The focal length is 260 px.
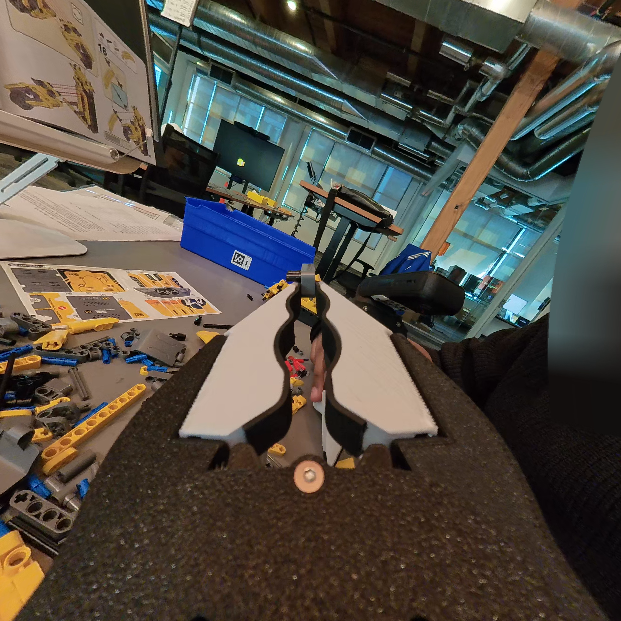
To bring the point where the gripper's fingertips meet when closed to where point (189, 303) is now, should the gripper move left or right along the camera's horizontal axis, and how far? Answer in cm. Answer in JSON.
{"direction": "left", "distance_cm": 17.0}

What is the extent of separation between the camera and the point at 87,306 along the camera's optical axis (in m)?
0.270

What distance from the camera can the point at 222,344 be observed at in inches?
3.56

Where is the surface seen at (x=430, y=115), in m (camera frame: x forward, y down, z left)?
(3.688, -2.754, -1.696)

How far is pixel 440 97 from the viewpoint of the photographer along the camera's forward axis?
3442 mm

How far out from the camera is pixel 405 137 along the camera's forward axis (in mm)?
4606

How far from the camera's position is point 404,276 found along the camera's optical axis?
225 millimetres

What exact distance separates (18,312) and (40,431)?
12.6cm

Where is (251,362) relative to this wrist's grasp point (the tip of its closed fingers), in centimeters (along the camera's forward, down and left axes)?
(-6.9, 3.1, 1.9)

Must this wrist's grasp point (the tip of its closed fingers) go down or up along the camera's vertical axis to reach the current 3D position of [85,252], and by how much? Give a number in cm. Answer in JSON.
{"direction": "up", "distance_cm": 6.6}

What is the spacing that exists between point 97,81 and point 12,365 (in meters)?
0.313

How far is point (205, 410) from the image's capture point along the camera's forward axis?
69mm

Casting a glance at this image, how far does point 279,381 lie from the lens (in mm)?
77

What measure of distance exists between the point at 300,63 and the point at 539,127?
354.5 centimetres

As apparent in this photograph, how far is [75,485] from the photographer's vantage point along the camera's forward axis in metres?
0.138

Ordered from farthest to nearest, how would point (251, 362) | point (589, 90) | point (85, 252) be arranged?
point (589, 90)
point (85, 252)
point (251, 362)

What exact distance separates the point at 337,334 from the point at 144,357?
21.2cm

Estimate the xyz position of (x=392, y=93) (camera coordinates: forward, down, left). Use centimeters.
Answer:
(382.4, -318.3, -119.9)

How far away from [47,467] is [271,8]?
5.705 m

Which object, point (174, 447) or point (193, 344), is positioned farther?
point (193, 344)

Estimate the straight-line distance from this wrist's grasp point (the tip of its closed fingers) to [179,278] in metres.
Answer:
0.345

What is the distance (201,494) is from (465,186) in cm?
316.3

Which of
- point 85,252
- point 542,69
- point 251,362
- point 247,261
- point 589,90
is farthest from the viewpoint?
point 542,69

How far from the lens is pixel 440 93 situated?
3.433 meters

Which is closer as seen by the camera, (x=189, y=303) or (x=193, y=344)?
(x=193, y=344)

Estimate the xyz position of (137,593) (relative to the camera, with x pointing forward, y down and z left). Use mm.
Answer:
(38, 42, 25)

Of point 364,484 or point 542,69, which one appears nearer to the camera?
point 364,484
